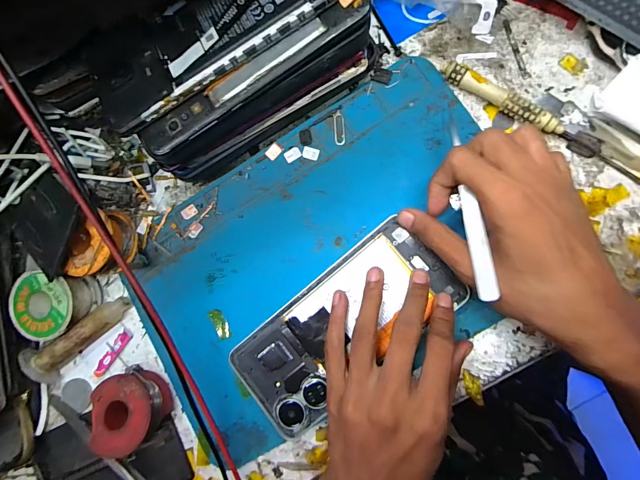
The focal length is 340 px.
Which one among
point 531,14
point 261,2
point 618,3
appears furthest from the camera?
point 531,14

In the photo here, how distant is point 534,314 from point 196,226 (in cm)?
24.1

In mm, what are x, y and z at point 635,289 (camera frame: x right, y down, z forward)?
(208, 33, 223)

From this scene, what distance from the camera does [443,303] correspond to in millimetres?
227

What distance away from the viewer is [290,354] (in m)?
0.25

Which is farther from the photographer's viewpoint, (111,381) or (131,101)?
(111,381)

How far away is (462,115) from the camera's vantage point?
0.25 metres

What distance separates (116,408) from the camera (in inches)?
9.46

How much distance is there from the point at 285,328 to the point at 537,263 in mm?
165

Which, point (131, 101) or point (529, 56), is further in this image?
point (529, 56)

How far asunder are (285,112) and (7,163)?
225mm

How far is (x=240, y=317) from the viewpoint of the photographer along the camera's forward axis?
263mm

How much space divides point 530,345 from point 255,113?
0.24m

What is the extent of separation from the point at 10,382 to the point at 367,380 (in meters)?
0.27

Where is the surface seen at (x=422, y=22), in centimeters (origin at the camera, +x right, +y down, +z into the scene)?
(7.9, -16.8, 26.2)

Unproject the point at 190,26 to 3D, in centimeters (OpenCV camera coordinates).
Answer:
(-7.8, -12.8, 20.3)

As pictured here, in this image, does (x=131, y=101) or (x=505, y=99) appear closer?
(x=131, y=101)

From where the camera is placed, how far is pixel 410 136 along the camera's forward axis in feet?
0.84

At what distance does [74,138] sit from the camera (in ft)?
0.90

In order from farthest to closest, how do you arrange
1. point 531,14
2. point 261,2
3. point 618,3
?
point 531,14, point 618,3, point 261,2

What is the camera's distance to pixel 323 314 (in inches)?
9.62

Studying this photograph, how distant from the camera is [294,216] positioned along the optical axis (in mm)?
262

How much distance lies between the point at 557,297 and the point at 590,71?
0.18 metres
